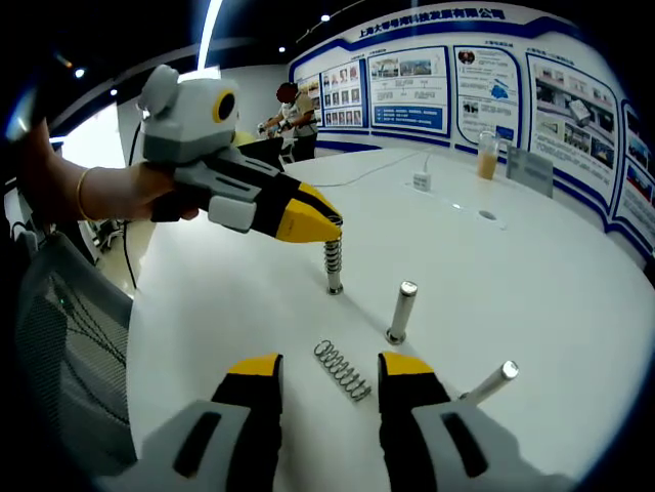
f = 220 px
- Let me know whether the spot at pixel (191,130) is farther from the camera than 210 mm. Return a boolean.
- False
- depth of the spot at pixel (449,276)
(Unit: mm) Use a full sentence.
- The scene depth at the spot at pixel (449,276) is 217 mm.
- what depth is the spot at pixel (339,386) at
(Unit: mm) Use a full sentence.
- Looking through the camera, the spot at pixel (339,386) is about 131 mm away.
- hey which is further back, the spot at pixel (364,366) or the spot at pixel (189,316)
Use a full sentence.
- Of the spot at pixel (364,366) and the spot at pixel (189,316), the one with the larger depth is the spot at pixel (189,316).
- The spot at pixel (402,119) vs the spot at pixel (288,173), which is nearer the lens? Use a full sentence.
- Comparing how far the spot at pixel (402,119) and the spot at pixel (288,173) are from the camera, the nearer is the spot at pixel (288,173).
